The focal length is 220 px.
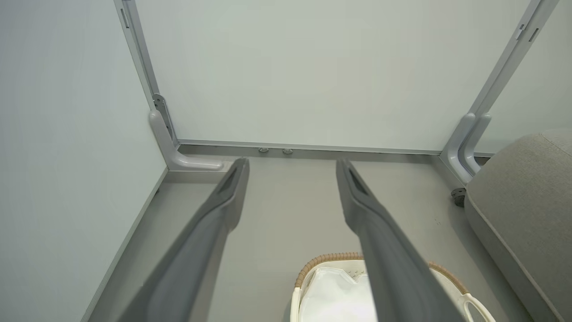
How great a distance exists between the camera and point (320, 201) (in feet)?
2.17

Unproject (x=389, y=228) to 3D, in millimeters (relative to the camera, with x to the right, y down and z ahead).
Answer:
(33, 24, 69)

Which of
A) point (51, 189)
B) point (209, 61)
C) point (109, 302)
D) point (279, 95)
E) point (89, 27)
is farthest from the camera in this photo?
point (279, 95)

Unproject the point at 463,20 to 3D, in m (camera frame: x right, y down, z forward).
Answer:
(0.437, -0.330, 0.519)

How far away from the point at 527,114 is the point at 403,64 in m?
0.52

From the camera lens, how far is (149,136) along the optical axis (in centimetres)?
52.2

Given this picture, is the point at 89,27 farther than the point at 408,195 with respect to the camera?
No

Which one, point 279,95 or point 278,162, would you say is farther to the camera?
point 278,162

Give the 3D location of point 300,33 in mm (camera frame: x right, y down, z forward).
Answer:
(32, -293, 529)

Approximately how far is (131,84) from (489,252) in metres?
0.92

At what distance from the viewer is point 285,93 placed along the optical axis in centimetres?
62.7

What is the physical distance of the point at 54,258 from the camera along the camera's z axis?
28.4 centimetres

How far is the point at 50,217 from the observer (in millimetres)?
279

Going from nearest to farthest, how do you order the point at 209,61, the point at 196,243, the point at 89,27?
the point at 196,243, the point at 89,27, the point at 209,61

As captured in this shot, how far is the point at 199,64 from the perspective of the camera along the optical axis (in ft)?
1.86

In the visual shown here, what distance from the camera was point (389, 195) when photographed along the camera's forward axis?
0.70 metres

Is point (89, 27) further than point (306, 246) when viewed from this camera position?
No

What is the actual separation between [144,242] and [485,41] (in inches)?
40.16

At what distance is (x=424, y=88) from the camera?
2.062 ft

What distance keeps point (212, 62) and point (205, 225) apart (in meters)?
0.58

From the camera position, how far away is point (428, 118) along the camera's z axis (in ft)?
2.27

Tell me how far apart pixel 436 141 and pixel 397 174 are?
0.17 m

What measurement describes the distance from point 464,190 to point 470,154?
0.542ft
